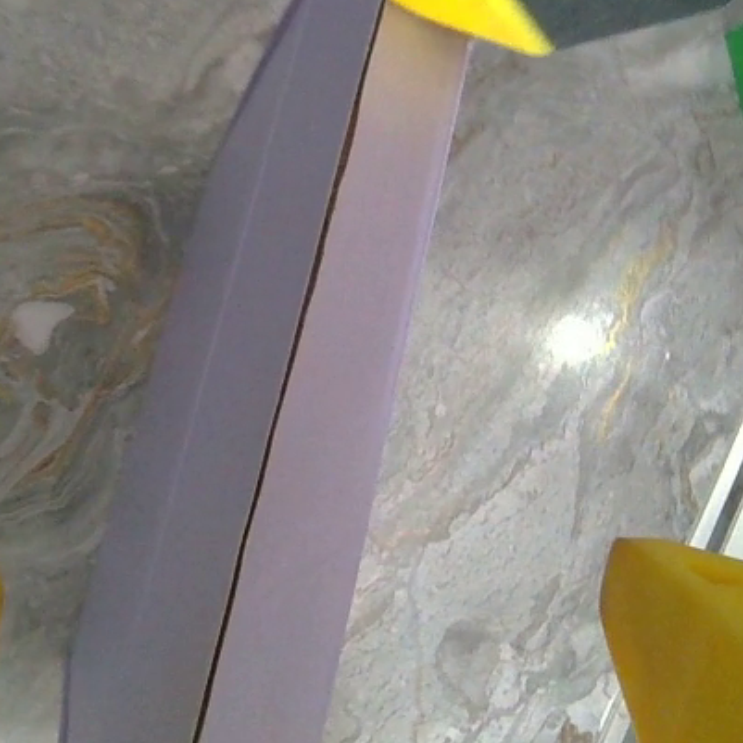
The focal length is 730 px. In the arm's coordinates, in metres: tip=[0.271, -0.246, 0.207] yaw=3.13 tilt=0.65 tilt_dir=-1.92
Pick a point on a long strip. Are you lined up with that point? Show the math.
Long strip: pixel (286, 423)
Where the gripper would land, going straight down: (249, 542)
Gap right in the picture ≈ 0.006 m
Gap up in the picture ≈ 0.021 m
Picture right, in the arm's axes = (cos(yaw), sin(yaw)) = (cos(3.13), sin(3.13)) = (-1.000, 0.012)
Picture up, in the arm's axes = (-sin(yaw), cos(yaw)) = (-0.012, -1.000)
Move = gap right × picture right + gap up × picture up = 0.006 × (-1.000, 0.012) + 0.021 × (-0.012, -1.000) = (-0.006, -0.021) m
New position = tip + move = (0.271, -0.246) + (-0.006, -0.021) = (0.265, -0.267) m
Distance to move = √((-0.006)² + (-0.021)²) = 0.022 m
Lined up (within 0.02 m)? 0.022 ≥ 0.02, so no
